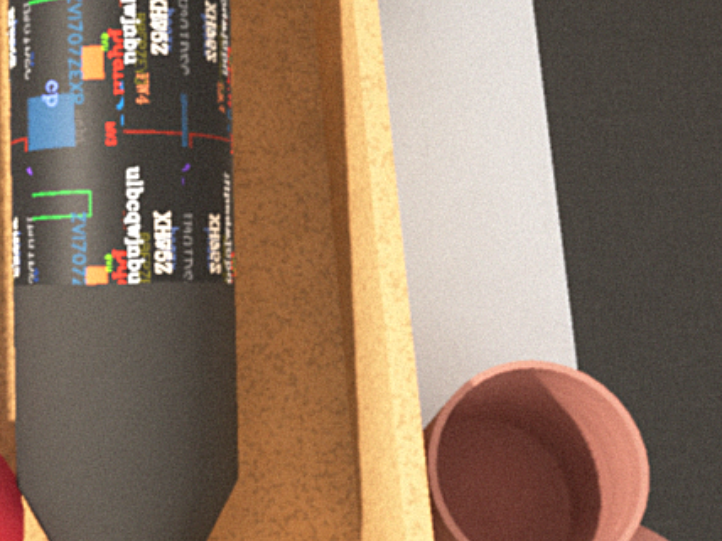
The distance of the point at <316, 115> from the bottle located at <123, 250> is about 187 millimetres.
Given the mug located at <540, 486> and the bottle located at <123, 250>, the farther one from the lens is the mug.
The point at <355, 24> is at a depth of 522 millimetres.
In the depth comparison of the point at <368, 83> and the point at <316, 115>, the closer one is the point at <368, 83>.
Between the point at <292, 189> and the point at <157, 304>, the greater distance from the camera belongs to the point at <292, 189>.
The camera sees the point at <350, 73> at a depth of 541 millimetres.
